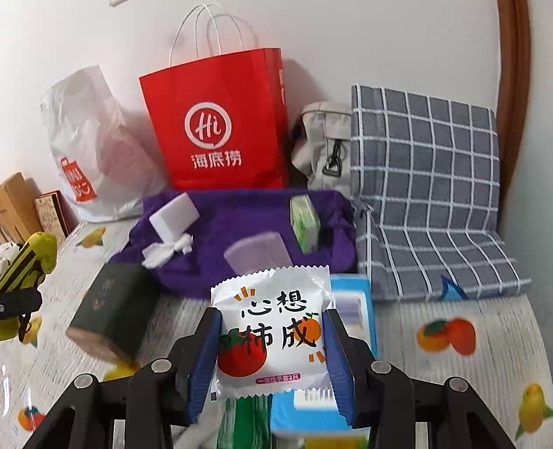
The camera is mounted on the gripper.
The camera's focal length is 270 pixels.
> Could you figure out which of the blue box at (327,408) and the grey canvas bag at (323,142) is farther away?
the grey canvas bag
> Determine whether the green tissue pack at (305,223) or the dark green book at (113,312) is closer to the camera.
the dark green book
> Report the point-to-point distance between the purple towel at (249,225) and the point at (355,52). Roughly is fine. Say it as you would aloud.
fifteen inches
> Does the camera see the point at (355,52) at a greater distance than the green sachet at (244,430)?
yes
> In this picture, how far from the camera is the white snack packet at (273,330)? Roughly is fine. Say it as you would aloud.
four inches
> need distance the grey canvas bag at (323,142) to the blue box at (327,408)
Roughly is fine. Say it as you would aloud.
fifteen inches
